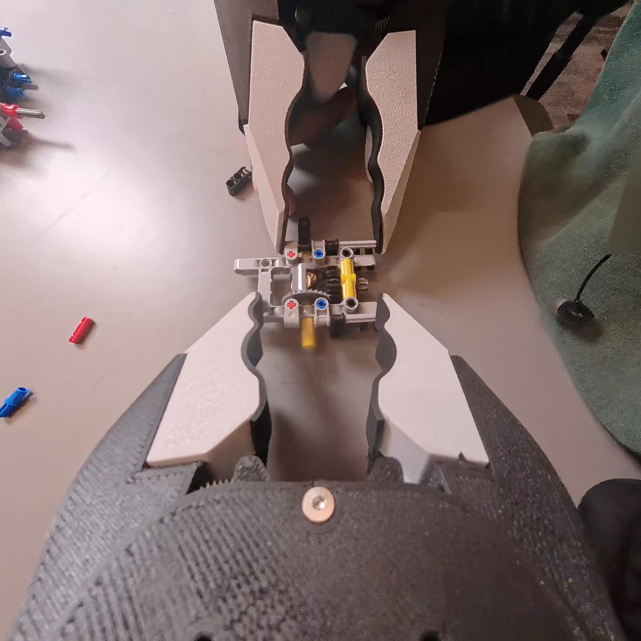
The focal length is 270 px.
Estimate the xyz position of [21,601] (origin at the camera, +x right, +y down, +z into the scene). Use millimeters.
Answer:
(-131, 123, 117)

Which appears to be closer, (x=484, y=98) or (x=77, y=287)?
(x=77, y=287)

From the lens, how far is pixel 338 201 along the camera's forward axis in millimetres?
201

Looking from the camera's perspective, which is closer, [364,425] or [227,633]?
[227,633]

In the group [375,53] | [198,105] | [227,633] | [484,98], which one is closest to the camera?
[227,633]

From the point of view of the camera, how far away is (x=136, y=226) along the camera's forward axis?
180 millimetres

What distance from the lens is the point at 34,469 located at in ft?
0.44

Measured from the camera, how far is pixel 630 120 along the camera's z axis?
0.525 feet

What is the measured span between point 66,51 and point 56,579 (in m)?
0.36

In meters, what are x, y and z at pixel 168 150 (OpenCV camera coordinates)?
(-0.115, -0.128, 0.202)

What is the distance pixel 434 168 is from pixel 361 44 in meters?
0.11

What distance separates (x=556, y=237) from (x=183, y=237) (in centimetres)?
24.4

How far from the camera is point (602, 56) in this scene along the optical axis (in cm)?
163.0

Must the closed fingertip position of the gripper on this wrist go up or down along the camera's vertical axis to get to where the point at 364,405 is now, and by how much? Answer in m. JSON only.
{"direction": "down", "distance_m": 0.064}

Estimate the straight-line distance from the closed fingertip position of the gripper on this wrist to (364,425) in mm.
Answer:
78

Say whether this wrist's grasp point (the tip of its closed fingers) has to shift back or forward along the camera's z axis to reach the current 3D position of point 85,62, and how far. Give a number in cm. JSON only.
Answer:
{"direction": "forward", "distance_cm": 7.0}

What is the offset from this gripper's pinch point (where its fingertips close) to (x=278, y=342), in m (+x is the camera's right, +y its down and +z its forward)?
(-0.025, 0.028, 0.011)

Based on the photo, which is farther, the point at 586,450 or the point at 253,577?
the point at 586,450

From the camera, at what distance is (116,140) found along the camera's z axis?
0.20 m

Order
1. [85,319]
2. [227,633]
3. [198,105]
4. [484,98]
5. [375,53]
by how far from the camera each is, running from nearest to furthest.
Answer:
[227,633] → [375,53] → [85,319] → [198,105] → [484,98]

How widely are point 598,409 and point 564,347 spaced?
0.04 m

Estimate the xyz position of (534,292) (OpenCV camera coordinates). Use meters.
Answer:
(0.152, -0.020, 0.191)

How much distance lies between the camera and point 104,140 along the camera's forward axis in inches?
7.88

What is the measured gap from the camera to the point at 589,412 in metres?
0.17

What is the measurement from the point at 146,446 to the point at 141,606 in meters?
0.03

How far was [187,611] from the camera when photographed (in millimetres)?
38
